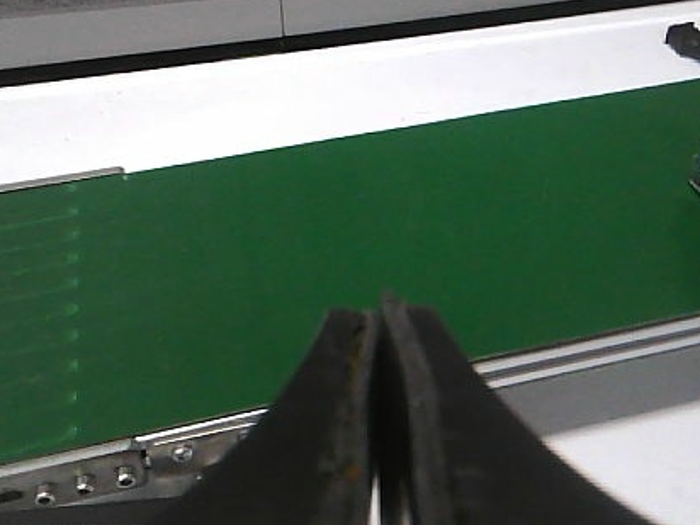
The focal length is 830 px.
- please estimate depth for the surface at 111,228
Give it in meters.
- 0.395 m
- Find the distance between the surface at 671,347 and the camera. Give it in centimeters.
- 35.9 cm
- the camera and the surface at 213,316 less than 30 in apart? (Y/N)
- Y
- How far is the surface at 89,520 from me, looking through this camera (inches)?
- 12.4 in
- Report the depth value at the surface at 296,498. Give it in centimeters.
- 7.0 cm
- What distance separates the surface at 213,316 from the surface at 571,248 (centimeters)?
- 16.2 cm
